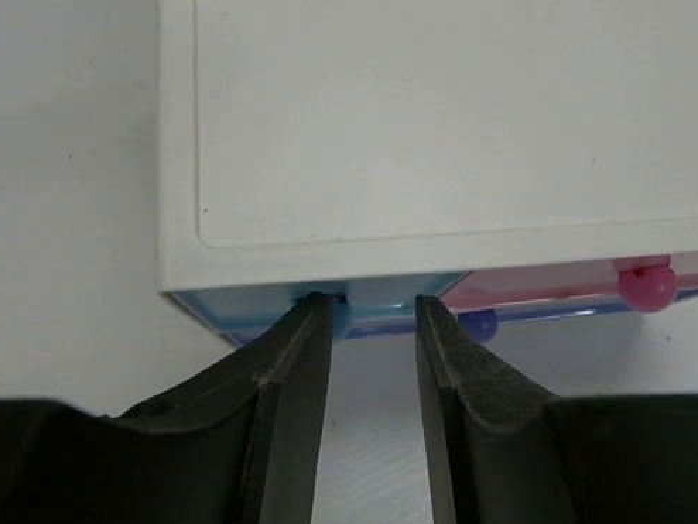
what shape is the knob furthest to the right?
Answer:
round, like a ball
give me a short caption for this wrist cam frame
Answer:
Gripper at a small drawer unit
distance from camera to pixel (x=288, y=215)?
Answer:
0.136 meters
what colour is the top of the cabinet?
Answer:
The top is white.
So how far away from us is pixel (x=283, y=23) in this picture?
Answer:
0.149 meters
